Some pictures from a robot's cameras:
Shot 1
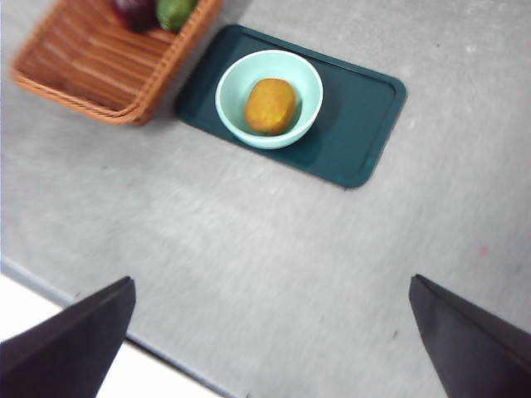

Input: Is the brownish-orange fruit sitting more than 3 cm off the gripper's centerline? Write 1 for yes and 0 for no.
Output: 0
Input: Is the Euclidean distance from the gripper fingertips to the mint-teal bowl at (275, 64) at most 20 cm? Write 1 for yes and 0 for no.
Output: 0
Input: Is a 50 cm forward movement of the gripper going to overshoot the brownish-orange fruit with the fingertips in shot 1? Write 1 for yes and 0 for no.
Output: 1
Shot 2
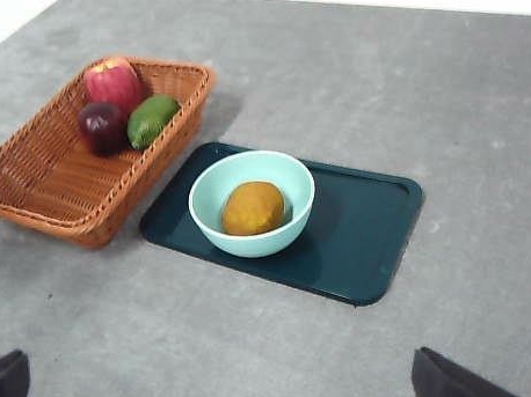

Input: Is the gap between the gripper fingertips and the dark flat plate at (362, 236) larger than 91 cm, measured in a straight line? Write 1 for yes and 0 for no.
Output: 0
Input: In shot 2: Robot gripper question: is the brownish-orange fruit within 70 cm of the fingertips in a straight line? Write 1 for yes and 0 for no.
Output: 1
